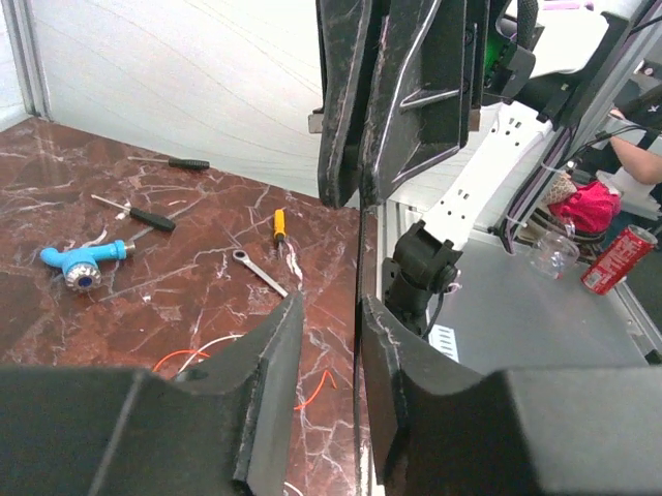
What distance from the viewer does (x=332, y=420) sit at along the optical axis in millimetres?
466

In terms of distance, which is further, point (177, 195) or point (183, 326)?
point (177, 195)

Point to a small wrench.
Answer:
[259, 272]

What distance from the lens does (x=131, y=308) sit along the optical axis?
0.507m

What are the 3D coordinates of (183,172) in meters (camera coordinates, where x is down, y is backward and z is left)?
(-0.145, -0.755, 0.278)

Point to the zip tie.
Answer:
(359, 310)

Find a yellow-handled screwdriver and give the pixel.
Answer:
[278,224]

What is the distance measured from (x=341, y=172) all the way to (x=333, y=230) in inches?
24.53

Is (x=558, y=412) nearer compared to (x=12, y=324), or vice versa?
(x=558, y=412)

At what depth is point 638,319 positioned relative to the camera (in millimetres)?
788

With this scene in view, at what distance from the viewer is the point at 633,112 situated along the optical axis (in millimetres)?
713

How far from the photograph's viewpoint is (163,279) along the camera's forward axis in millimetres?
554

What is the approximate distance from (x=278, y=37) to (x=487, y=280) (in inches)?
22.62

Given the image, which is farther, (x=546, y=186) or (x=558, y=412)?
(x=546, y=186)

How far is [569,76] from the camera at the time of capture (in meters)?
0.447

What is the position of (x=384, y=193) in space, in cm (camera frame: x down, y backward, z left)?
(-1.7, -12.2, -1.6)

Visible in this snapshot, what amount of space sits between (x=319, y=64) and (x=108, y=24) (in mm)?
383

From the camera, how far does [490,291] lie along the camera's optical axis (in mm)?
731

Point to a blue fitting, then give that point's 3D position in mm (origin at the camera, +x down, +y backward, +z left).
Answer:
[78, 264], at (18, -488, 309)

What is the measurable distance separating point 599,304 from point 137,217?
865 millimetres

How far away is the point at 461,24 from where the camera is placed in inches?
5.86
